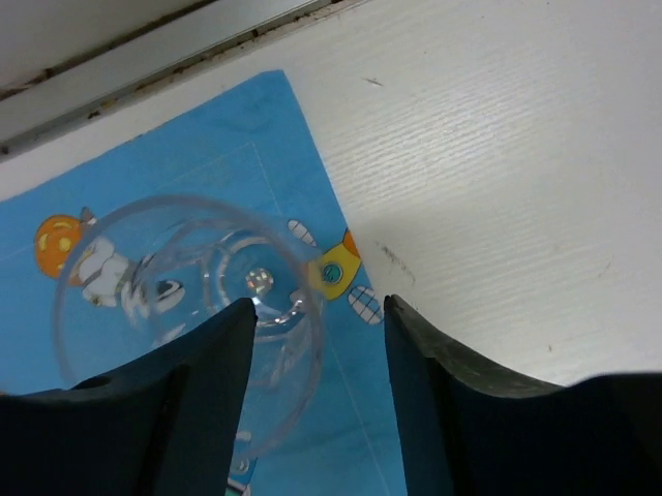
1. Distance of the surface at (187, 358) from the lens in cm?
Approximately 8.8 cm.
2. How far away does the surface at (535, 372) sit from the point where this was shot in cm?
I'd say 19.9 cm.
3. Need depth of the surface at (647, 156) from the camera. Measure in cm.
18.6 cm or so.
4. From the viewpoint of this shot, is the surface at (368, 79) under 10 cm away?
No
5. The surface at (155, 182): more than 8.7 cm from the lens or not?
Yes
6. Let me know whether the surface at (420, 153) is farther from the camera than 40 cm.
No
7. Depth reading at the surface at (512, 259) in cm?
Depth: 19.6 cm.
